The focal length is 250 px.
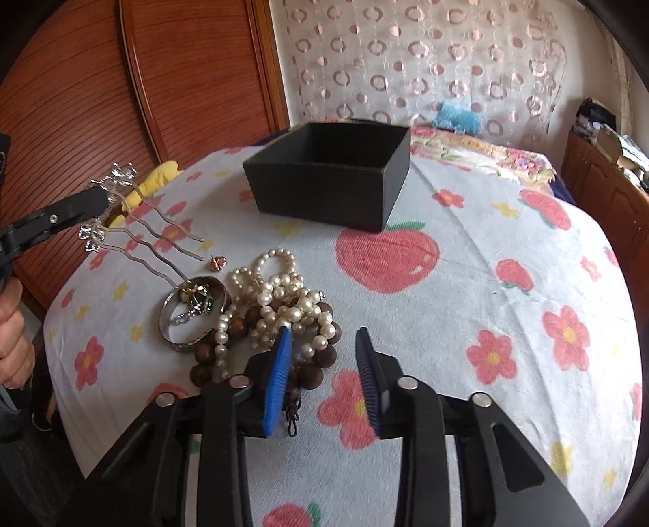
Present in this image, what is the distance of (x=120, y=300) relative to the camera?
0.19 m

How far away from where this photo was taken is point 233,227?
0.763 ft

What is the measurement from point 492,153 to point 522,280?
3.881 ft

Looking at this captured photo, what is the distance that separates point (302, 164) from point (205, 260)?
117mm

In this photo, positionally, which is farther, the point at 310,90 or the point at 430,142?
the point at 310,90

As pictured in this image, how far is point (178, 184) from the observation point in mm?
354

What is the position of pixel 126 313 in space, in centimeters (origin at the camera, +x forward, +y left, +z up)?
(17.6, 18.1, -3.7)

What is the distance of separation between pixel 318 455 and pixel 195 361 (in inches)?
3.80

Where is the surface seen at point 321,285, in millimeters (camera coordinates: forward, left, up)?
(169, 1, -8)

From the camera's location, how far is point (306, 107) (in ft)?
6.32

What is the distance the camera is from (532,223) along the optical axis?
18.4 cm

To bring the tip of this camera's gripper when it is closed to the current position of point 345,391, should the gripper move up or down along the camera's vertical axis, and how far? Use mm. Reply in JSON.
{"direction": "down", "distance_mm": 25}

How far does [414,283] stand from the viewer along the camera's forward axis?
0.524 feet

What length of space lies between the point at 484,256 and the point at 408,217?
74 mm

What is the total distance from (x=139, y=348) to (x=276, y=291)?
4.92 inches

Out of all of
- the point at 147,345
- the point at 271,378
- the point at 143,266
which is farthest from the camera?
the point at 143,266

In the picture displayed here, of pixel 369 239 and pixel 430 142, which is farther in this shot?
pixel 430 142

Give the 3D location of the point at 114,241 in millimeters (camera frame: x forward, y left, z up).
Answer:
(272, 308, 46)

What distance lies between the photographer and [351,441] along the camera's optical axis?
10.1 cm

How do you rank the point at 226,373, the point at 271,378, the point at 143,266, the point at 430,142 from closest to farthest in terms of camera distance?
the point at 271,378, the point at 226,373, the point at 143,266, the point at 430,142

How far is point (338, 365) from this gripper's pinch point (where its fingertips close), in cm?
1.6

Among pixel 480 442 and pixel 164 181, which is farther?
pixel 164 181

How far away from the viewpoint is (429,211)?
8.27 inches

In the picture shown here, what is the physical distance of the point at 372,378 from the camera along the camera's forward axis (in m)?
0.08

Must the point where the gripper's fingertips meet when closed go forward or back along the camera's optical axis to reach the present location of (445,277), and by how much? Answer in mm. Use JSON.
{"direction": "forward", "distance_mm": 30}

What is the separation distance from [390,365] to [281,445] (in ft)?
0.23

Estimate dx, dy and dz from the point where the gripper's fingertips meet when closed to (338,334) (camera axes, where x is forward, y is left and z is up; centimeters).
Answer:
(0.6, -0.7, 0.3)
